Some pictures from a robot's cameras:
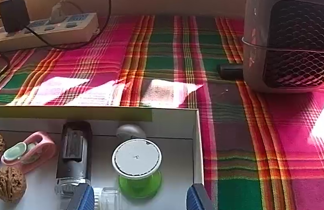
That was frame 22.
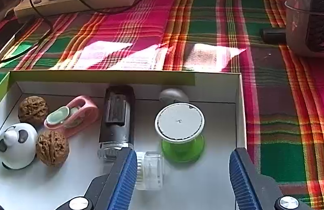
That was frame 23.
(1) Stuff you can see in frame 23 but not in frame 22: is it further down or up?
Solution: down
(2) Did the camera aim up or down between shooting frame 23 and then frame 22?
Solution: up
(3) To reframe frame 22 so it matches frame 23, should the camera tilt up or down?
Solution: down
